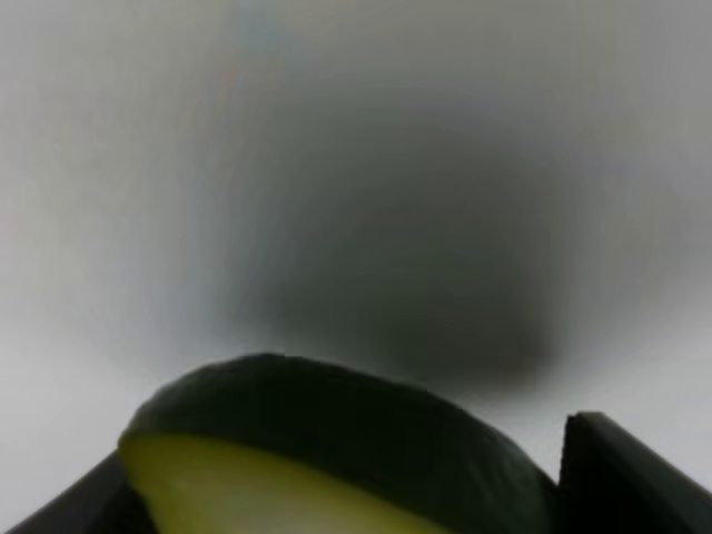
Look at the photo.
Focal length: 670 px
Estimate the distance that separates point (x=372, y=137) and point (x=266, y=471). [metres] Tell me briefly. roughly 0.051 m
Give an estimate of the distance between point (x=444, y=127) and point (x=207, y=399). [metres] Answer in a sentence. I'd say 0.051 m.
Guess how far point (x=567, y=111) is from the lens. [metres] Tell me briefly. Around 0.097 m.
